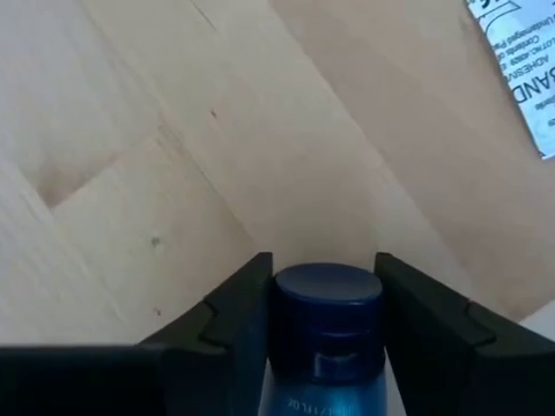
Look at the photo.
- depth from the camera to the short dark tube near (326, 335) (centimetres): 8
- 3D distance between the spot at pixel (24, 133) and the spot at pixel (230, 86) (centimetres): 7
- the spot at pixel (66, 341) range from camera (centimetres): 13
